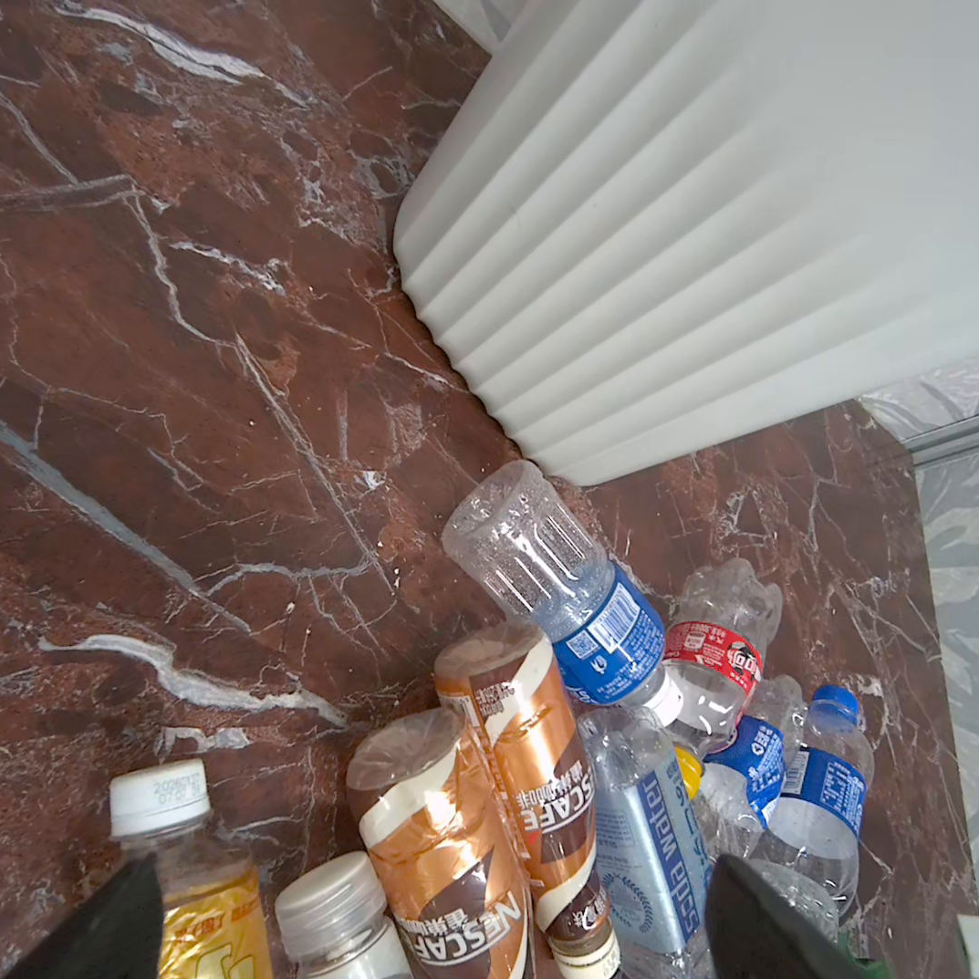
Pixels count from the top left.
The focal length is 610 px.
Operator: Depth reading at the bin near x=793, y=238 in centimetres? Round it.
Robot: 22 cm
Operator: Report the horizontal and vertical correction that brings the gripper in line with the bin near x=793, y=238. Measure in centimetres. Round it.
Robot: 13 cm to the right, 8 cm up
